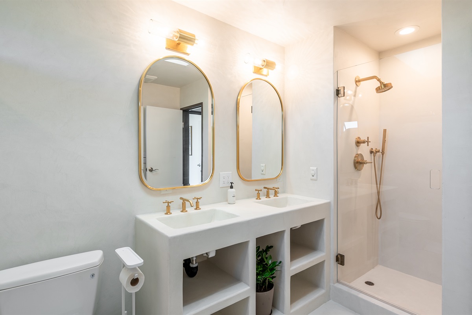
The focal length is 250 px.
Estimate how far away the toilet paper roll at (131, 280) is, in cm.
123.3
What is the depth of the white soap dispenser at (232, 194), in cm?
203.9
